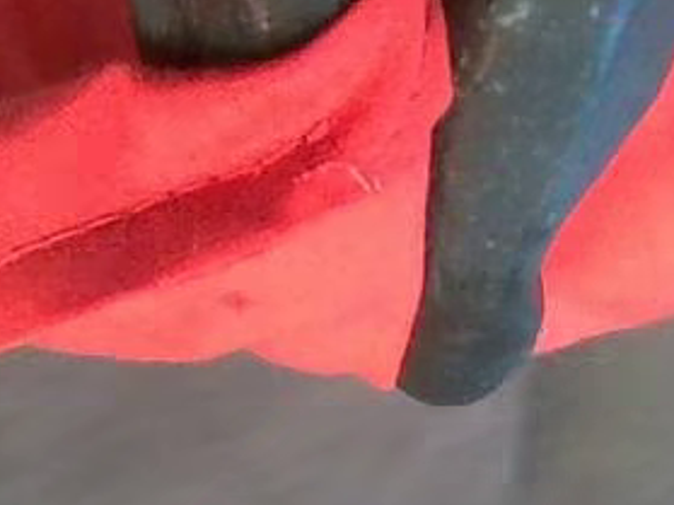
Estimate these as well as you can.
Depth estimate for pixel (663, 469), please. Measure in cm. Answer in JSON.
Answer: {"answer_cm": 49.3}
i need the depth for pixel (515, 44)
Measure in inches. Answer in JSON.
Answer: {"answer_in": 2.3}
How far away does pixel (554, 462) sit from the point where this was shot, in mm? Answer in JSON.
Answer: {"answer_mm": 499}
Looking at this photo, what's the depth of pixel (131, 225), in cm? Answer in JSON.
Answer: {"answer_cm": 6.2}
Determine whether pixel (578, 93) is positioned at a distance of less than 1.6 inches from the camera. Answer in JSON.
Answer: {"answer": false}
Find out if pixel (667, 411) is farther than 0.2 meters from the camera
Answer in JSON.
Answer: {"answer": true}
